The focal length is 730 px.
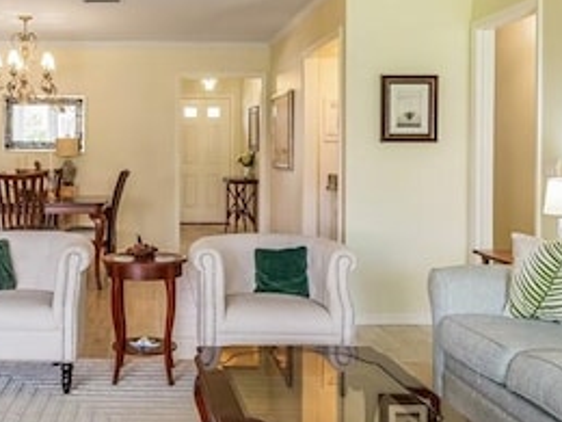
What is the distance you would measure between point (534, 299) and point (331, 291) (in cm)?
95

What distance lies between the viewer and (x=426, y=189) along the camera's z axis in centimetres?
548

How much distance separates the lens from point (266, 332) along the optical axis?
3.83 meters

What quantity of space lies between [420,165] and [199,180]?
22.8 feet

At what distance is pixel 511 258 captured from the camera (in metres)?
4.28

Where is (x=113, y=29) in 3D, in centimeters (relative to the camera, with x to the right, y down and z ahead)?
(-171, -186, 714)

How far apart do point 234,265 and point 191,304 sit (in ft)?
1.10

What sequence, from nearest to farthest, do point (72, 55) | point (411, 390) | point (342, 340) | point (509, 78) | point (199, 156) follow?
point (411, 390) < point (342, 340) < point (509, 78) < point (72, 55) < point (199, 156)

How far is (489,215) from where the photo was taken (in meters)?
5.49

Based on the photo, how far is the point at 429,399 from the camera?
2619 millimetres

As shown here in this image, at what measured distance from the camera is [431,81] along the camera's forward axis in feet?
17.6

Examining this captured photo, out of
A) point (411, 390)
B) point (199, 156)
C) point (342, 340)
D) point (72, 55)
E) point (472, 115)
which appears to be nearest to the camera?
point (411, 390)

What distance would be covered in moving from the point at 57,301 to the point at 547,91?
3033mm

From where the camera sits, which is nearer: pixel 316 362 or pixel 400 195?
pixel 316 362

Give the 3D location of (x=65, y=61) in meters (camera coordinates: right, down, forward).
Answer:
(-2.46, -1.71, 7.94)

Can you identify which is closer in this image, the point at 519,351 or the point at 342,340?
the point at 519,351

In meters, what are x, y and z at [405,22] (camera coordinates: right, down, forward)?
(0.86, -1.35, 5.32)

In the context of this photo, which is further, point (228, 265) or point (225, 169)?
point (225, 169)

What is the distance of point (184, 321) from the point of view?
437 cm

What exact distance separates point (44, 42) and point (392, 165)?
4392 millimetres

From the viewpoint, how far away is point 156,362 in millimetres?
4315

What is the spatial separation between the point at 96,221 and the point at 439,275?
3598mm

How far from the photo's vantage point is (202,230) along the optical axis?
11.3 metres
